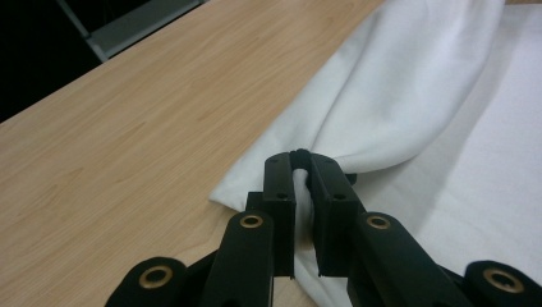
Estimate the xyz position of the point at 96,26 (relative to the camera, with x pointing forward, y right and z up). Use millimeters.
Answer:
(1496, -949, 694)

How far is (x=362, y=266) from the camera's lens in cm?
6.5

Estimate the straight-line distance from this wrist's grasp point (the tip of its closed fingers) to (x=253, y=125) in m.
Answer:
0.140

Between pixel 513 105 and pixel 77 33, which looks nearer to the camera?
pixel 513 105

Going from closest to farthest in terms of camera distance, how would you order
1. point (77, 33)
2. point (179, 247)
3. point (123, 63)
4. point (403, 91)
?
point (403, 91)
point (179, 247)
point (123, 63)
point (77, 33)

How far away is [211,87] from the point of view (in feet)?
0.998

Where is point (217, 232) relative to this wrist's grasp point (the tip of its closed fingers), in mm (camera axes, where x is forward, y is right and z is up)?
(75, -46, -46)

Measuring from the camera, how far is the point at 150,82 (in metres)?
0.342

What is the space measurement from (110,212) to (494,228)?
26.0 cm

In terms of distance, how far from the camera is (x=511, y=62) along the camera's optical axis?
0.227 meters

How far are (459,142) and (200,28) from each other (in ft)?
1.227

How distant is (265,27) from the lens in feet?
1.215

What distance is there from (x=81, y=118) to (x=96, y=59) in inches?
63.26

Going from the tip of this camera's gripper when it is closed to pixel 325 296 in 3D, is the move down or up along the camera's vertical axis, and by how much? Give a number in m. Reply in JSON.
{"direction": "down", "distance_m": 0.063}

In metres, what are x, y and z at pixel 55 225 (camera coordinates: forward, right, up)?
(0.224, -0.176, -0.059)

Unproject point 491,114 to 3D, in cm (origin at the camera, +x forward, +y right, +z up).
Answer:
(19.8, 15.9, 2.8)

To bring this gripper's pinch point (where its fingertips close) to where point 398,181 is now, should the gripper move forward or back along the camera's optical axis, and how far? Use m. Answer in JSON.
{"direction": "forward", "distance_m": 0.067}

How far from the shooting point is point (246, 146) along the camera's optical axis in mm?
234

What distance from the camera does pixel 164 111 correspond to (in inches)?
11.59

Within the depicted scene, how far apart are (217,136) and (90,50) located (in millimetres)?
1750

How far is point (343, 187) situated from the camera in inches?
3.07

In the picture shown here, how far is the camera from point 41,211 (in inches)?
9.40

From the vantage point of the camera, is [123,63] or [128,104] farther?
[123,63]

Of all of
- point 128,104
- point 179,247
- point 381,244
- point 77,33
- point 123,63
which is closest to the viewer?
point 381,244

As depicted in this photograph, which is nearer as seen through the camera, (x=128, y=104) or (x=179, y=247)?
(x=179, y=247)

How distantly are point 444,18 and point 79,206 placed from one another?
1.005ft

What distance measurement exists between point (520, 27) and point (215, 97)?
29.4 cm
